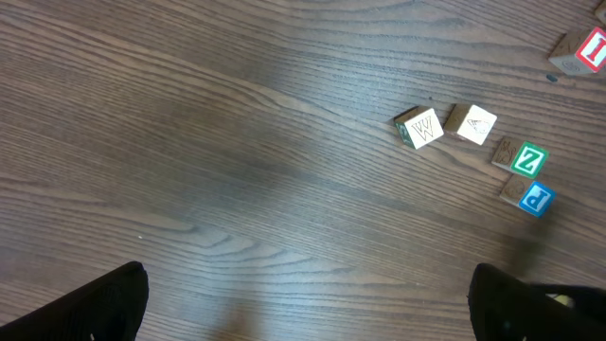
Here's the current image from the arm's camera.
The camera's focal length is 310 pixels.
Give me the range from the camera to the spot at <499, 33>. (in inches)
11.9 in
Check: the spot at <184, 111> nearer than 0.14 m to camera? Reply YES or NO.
NO
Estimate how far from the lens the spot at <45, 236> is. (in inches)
12.8 in
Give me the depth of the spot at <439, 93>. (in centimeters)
31.2 cm
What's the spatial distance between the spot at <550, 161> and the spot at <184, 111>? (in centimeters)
39.5 cm
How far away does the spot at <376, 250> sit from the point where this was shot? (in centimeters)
35.0 cm
